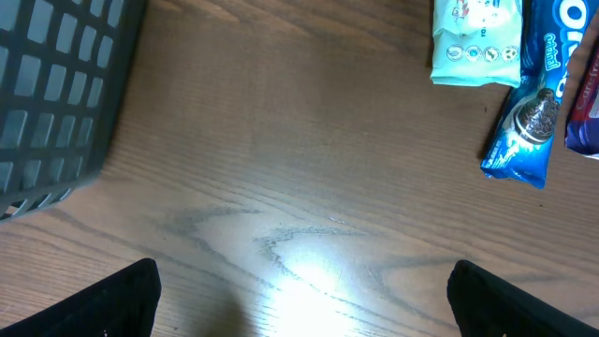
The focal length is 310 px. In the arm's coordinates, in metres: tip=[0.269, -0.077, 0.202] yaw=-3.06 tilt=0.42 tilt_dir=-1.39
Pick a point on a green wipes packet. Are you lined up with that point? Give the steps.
Green wipes packet: at (477, 26)
Where the gripper would land: (309, 194)
Gap right in the image: about 0.144 m
Gap up in the image: about 0.152 m
Image right, in the arm's axes = (cos(yaw), sin(yaw)) = (cos(-3.06), sin(-3.06)) = (-0.997, -0.082)
Image up, in the arm's axes = (-sin(yaw), cos(yaw)) = (0.082, -0.997)
Move = gap right * image right + gap up * image up = 0.144 * (-0.997, -0.082) + 0.152 * (0.082, -0.997) = (-0.131, -0.163) m
New position = tip + move = (0.269, -0.077) + (-0.131, -0.163) = (0.138, -0.240) m
Distance to move = sqrt((-0.131)^2 + (-0.163)^2) = 0.209 m
Lined up (within 0.02 m)? 0.209 >= 0.02, so no
